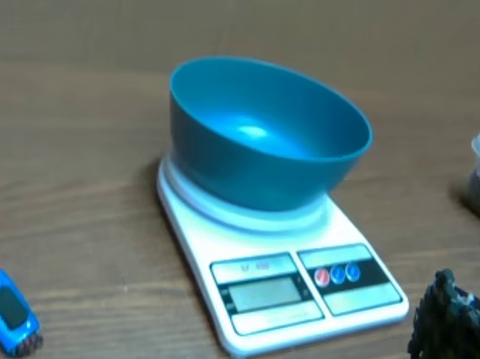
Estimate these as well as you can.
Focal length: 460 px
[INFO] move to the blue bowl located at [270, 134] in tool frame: right: 6.1 cm / down: 11.9 cm / forward: 33.7 cm
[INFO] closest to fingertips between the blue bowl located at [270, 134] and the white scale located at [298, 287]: the white scale
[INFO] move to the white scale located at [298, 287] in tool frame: right: 6.5 cm / down: 16.2 cm / forward: 17.5 cm
